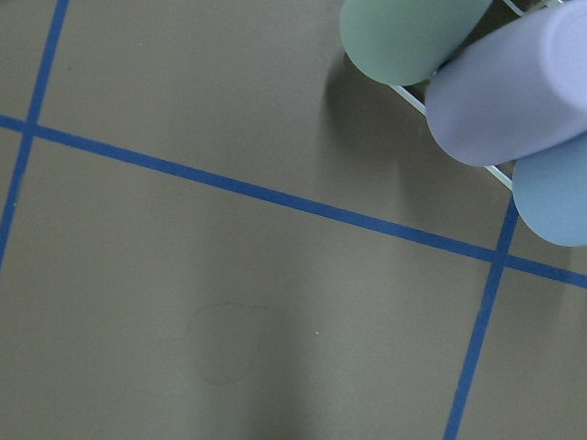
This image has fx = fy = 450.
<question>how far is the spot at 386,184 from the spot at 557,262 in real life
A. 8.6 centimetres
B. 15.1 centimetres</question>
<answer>B. 15.1 centimetres</answer>
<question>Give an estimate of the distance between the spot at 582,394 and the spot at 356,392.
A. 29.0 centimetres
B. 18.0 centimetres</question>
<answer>B. 18.0 centimetres</answer>
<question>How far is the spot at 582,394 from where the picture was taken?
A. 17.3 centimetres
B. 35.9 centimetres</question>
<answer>B. 35.9 centimetres</answer>
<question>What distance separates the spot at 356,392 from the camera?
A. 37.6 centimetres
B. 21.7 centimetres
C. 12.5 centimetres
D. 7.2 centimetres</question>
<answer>A. 37.6 centimetres</answer>
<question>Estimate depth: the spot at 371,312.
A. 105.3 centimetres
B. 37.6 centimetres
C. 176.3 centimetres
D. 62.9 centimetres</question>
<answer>B. 37.6 centimetres</answer>
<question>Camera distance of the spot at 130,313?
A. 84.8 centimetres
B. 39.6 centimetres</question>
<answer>B. 39.6 centimetres</answer>
